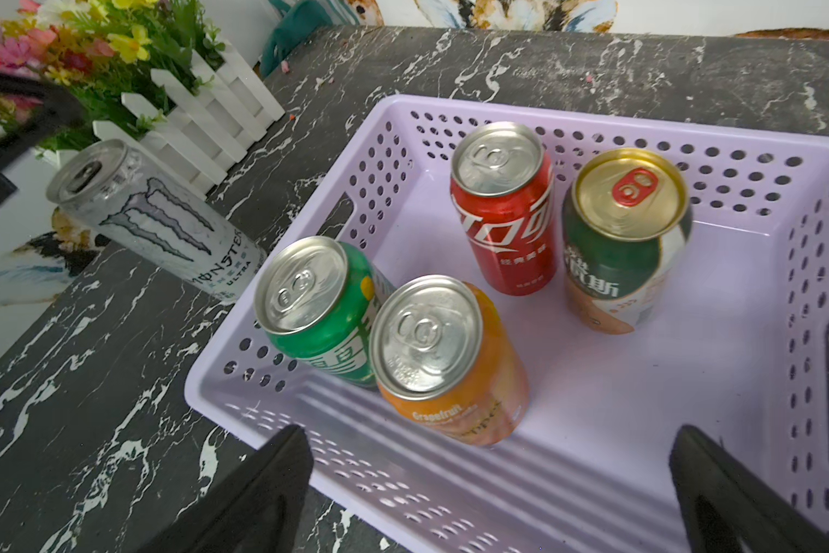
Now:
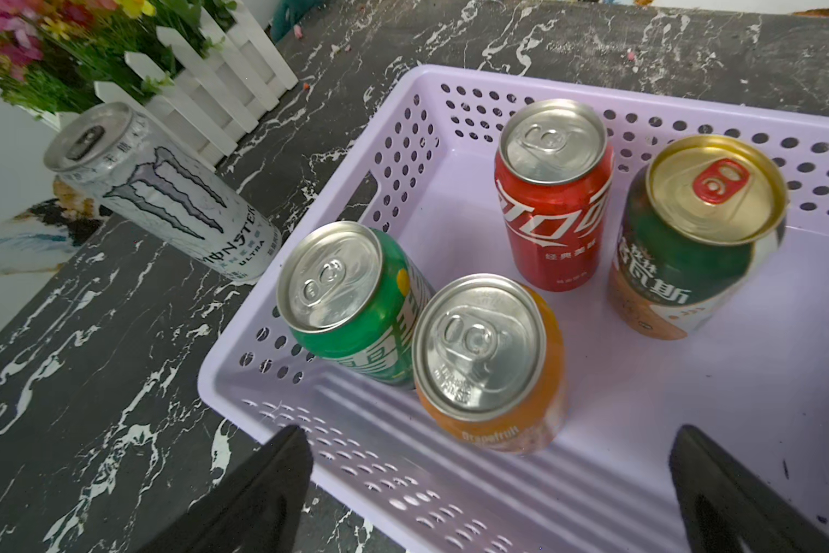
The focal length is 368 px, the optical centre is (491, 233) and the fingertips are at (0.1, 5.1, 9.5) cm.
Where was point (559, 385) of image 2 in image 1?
[501, 370]
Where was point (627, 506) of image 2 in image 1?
[581, 488]
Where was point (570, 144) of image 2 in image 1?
[513, 160]
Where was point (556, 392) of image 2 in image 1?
[497, 375]
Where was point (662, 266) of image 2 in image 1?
[594, 264]
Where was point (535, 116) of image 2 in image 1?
[483, 138]
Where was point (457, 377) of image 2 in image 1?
[408, 364]
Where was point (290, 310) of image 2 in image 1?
[266, 316]
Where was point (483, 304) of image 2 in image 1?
[431, 301]
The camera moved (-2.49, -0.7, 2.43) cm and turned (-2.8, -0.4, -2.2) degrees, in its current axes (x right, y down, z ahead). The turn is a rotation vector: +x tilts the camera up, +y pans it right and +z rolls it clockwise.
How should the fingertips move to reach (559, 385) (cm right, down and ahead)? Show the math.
In image 1: (501, 370)
Lens distortion: small
Without the rotation = (501, 370) rotated by (2.8, 0.4, 2.2) degrees = (499, 350)
Shift in x = 499 − 559 = -60 px
Pixels from centre = 499 − 491 = 8 px
Depth = (focal length × move right − pixels from centre × move ahead) / shift = (368 × (-2.49) − 8 × 2.43) / (-60) = (-916.32 − 19.44) / (-60) = -935.76 / (-60) = 15.6 cm
Right of the camera ≈ 2.9 cm
Down from the camera ≈ 6.0 cm
Offset = (right, down, depth) − fingertips = (2.9, 6.0, 15.6) − (0.1, 5.1, 9.5) = (2.8, 0.9, 6.1) cm
If I closed now, would that point be between the fingertips? no
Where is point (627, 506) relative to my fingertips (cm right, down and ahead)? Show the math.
In image 1: (581, 488)
Lens distortion: small
Without the rotation = (581, 488) rotated by (2.8, 0.4, 2.2) degrees = (572, 466)
Shift in x = 572 − 627 = -55 px
Pixels from centre = 572 − 491 = 81 px
Depth = (focal length × move right − pixels from centre × move ahead) / shift = (368 × (-2.49) − 81 × 2.43) / (-55) = (-916.32 − 196.83) / (-55) = -1113.15 / (-55) = 20.2 cm
Right of the camera ≈ 7.5 cm
Down from the camera ≈ 14.0 cm
Offset = (right, down, depth) − fingertips = (7.5, 14.0, 20.2) − (0.1, 5.1, 9.5) = (7.4, 8.9, 10.7) cm
If I closed now, would that point be between the fingertips? no
